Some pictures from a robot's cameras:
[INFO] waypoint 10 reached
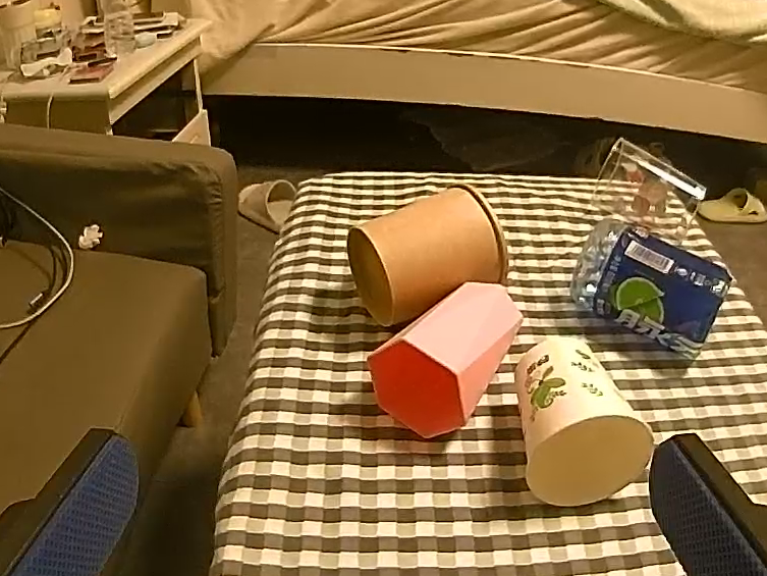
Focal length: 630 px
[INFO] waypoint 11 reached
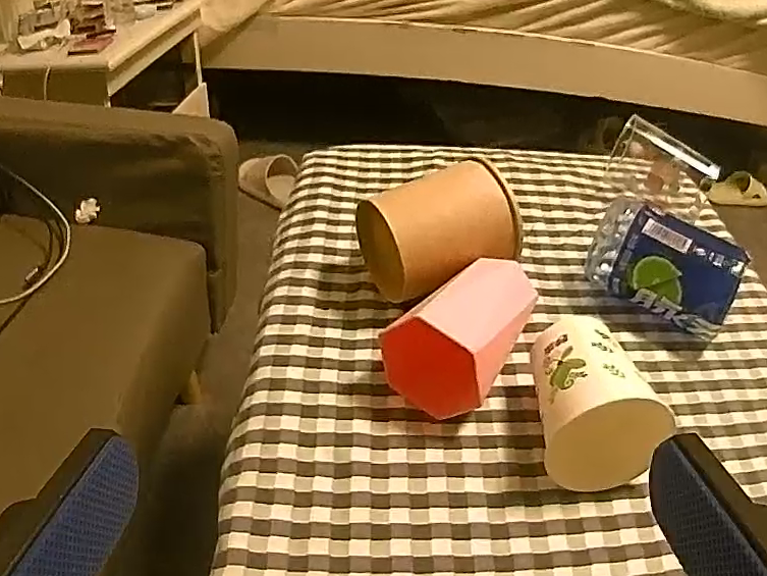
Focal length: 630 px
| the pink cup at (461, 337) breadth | 0.057 m |
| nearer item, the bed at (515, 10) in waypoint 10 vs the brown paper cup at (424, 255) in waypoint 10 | the brown paper cup |
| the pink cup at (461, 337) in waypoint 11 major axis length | 0.106 m |
